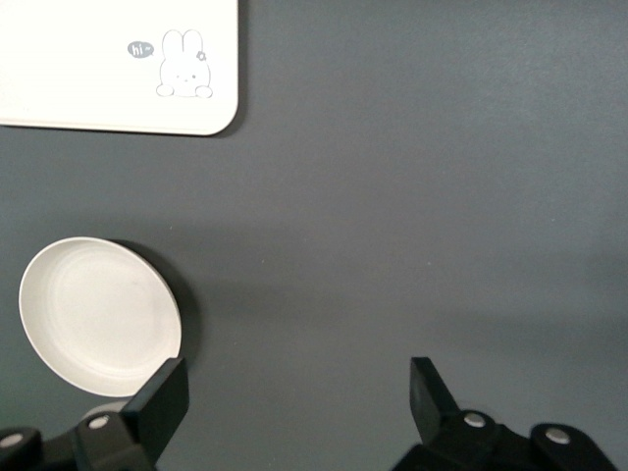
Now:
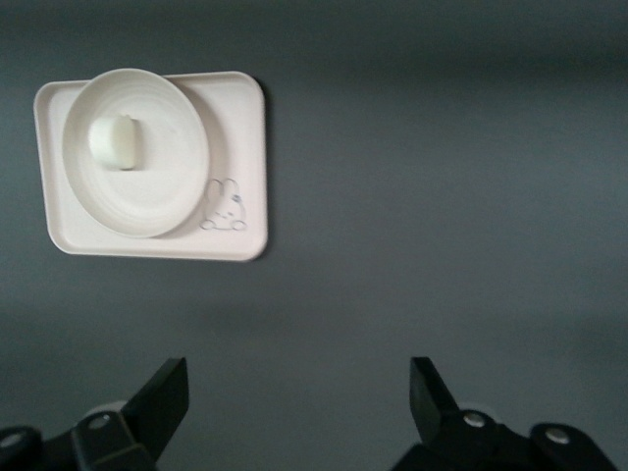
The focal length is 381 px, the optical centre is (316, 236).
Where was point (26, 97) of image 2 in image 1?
out of view
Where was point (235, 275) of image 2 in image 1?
[197, 156]
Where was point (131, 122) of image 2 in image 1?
out of view
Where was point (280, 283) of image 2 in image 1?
[251, 167]
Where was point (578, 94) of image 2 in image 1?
out of view
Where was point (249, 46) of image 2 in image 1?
out of view
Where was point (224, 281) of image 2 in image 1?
[183, 163]
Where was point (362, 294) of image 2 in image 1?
[350, 185]
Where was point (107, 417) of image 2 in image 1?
on the gripper
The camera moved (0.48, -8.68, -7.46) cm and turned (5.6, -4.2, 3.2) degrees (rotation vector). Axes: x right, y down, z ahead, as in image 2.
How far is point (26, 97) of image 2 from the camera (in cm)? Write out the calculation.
In image 1: out of view, so can't triangulate
Depth ≈ 49.5 cm
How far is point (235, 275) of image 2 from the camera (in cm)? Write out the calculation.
In image 1: (197, 156)
Lens distortion: small
With the camera's turn undone = (197, 156) rotated by (-5.6, 4.2, -3.2) degrees = (225, 201)
Parallax in y = 201 − 275 = -74 px
Pixels from centre = 201 − 236 = -35 px
Depth = (focal length × move down − pixels from centre × move ahead) ÷ parallax = (381 × (-8.68) − (-35) × (-7.46)) ÷ (-74) = (-3307.08 − 261.1) ÷ (-74) = -3568.18 ÷ (-74) = 48.2 cm
